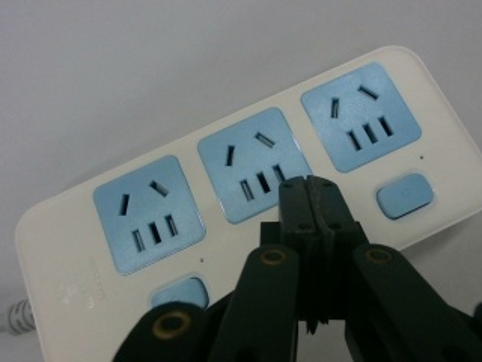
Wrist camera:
Input: In image pixels, stepping by dx = x of the small blue rounded button near (x=405, y=195) minus x of the white glossy rounded-corner power strip moves you which way, right or left?
Output: Right.
Input: Which edge of the photo, right or left, is the white glossy rounded-corner power strip nearer to?
Output: Left.
Input: Which side should I shove the small blue rounded button near (x=405, y=195) from, left or right, so it slides out of the frame across the closer side edge?
Output: Left.
